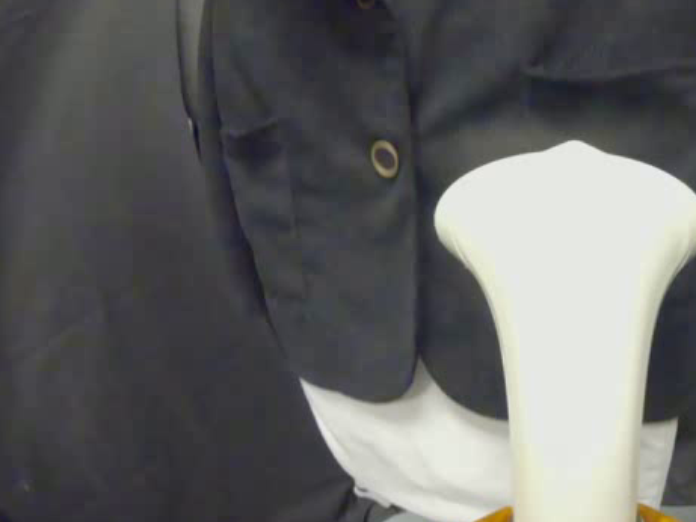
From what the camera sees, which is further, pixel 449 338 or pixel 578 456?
pixel 449 338

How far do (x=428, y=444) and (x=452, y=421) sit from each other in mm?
40

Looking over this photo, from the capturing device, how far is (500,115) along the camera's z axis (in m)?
0.229

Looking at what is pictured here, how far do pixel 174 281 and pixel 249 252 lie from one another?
2.084 ft

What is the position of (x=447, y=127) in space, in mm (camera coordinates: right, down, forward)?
(47, -81, 247)

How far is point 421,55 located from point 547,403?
0.713ft

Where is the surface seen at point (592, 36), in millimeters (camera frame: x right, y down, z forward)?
(99, -127, 188)

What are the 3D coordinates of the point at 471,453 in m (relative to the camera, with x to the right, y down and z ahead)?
(0.085, 0.167, 0.335)

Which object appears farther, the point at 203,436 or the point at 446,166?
the point at 203,436

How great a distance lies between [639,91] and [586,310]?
0.145 metres

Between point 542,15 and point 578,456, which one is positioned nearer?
point 578,456

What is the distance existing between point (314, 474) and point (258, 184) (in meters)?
1.266

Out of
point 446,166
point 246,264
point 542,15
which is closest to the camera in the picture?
point 542,15

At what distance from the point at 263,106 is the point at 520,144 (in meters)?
0.181

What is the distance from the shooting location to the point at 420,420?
0.353 metres

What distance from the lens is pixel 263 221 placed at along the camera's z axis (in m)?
0.351

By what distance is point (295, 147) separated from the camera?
12.09 inches

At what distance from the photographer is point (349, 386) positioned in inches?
13.69

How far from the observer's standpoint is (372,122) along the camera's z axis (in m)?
0.264

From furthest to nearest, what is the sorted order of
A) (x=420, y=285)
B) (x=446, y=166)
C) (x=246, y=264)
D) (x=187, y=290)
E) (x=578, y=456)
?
1. (x=187, y=290)
2. (x=246, y=264)
3. (x=420, y=285)
4. (x=446, y=166)
5. (x=578, y=456)

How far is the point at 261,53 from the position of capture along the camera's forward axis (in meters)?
0.305

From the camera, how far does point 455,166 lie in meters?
0.249

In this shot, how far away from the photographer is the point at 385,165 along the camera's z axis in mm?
266
